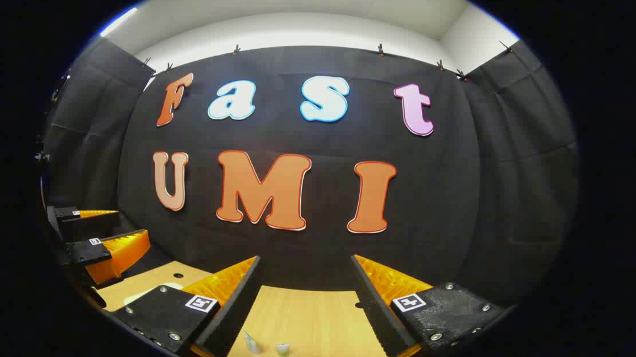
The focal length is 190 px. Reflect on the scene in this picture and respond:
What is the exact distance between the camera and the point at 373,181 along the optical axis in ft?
1.987

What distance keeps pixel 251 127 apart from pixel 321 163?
0.285 m

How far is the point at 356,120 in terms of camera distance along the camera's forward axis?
0.607 m

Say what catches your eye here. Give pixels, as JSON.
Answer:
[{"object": "suitcase", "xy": [151, 292]}]

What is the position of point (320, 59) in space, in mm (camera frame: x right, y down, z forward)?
(26, -543, 621)

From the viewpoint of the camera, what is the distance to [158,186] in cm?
61.5

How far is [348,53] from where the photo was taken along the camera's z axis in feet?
2.034

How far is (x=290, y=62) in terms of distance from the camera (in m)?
0.624

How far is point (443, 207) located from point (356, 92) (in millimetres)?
586

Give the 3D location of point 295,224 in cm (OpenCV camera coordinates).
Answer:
(-7.2, 17.4, 61.4)

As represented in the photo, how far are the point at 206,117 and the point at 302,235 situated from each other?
2.081ft

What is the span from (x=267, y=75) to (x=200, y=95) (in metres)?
0.315

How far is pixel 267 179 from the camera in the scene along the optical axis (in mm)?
609

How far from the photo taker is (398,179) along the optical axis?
0.608 metres

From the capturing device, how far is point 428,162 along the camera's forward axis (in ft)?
1.991
